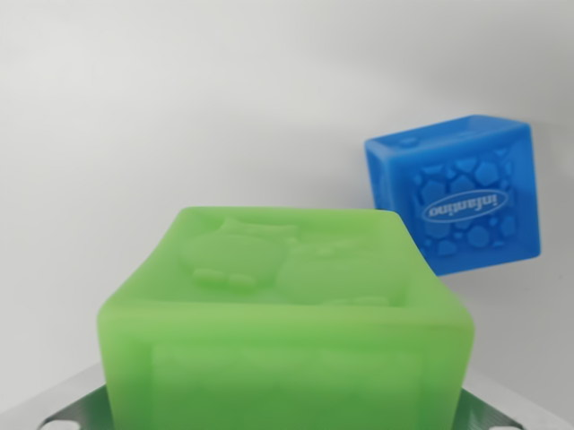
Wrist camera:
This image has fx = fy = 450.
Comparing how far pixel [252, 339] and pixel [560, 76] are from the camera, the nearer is pixel [252, 339].
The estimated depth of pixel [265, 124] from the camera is 22 cm.
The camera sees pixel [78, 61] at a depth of 21 cm.
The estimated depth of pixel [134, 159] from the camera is 22 cm.
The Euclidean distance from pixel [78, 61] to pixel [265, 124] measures 9 cm.
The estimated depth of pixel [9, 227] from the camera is 23 cm.
